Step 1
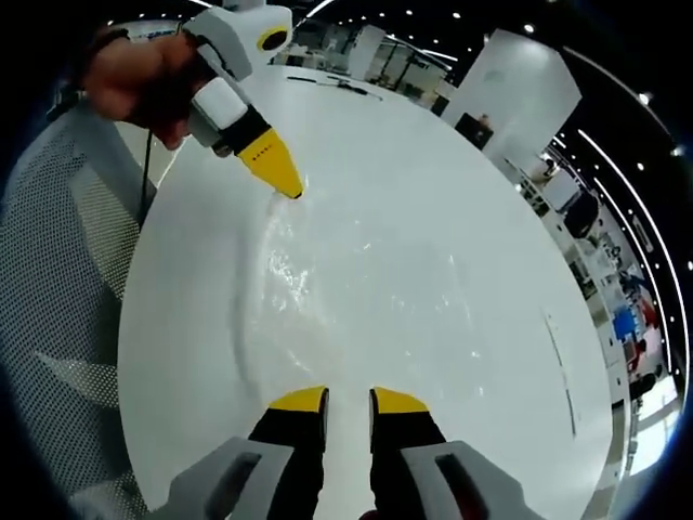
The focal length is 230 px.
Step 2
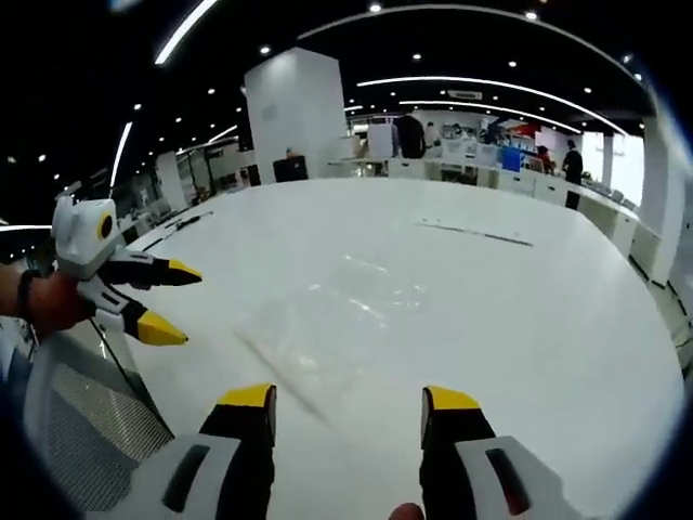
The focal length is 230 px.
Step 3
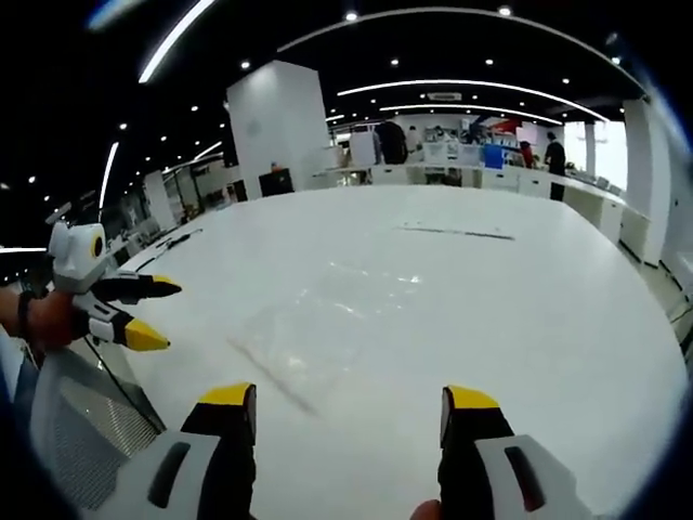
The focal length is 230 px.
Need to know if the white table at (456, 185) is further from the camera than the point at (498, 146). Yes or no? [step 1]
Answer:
no
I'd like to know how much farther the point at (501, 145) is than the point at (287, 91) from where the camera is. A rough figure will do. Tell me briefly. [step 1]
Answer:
About 43 in.
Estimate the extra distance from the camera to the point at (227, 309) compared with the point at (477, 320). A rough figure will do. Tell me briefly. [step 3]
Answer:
4 in behind.
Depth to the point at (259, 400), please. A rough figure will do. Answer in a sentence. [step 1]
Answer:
Its depth is about 5 in.
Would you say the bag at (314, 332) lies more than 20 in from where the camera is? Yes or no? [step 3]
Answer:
no
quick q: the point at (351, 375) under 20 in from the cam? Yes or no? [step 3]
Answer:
yes
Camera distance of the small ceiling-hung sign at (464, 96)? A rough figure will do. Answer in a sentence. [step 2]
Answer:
The depth is 134 in.
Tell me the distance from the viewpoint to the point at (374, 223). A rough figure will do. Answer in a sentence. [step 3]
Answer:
I'd say 23 in.
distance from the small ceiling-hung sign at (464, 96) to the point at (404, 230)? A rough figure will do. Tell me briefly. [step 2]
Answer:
About 214 in, straight-line.
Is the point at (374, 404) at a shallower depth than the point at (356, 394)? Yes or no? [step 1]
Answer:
yes
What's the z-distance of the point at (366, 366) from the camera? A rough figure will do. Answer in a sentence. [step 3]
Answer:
The camera is 9 in from the point at (366, 366).
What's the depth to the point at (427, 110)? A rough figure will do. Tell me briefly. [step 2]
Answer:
About 178 in from the camera.
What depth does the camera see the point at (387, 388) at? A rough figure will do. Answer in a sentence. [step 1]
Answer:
I'd estimate 6 in.
